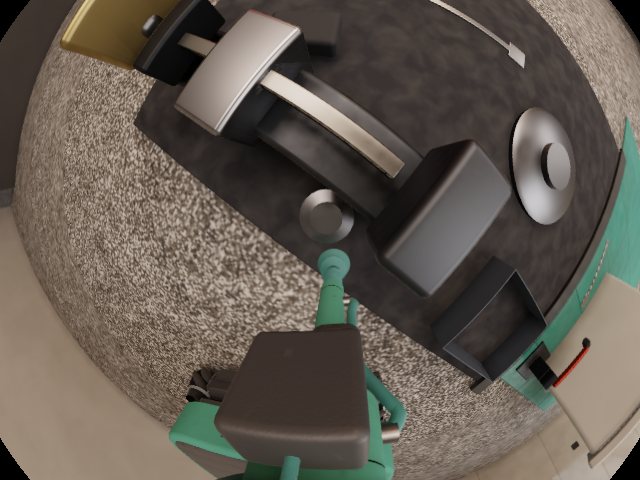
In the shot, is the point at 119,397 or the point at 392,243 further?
the point at 119,397

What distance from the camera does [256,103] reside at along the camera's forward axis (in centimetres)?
23.0

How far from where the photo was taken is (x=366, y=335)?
450 millimetres

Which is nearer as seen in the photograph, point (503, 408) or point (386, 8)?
point (386, 8)

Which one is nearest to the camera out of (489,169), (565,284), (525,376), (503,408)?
(489,169)

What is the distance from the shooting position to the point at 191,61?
0.773 feet

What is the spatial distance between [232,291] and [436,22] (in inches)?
27.67

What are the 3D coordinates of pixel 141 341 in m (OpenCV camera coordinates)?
(-0.605, 0.344, 0.546)

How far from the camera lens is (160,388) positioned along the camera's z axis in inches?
24.48

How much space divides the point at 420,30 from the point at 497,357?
765mm

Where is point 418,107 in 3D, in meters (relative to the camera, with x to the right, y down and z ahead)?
(0.167, -0.224, 0.313)

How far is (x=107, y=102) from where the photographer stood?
0.35m

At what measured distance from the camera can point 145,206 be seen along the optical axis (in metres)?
0.41

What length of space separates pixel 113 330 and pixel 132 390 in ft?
1.58

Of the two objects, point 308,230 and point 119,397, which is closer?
point 308,230

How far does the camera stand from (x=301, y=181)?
1.197 ft

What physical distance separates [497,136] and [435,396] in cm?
69.1

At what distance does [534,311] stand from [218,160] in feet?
2.53

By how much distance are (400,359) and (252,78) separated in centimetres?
59.2

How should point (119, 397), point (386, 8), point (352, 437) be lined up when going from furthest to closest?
point (119, 397)
point (386, 8)
point (352, 437)

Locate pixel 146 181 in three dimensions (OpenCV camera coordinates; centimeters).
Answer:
(-39.4, -13.3, 39.8)

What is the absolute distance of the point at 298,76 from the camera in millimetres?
252

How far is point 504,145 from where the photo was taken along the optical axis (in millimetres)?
309
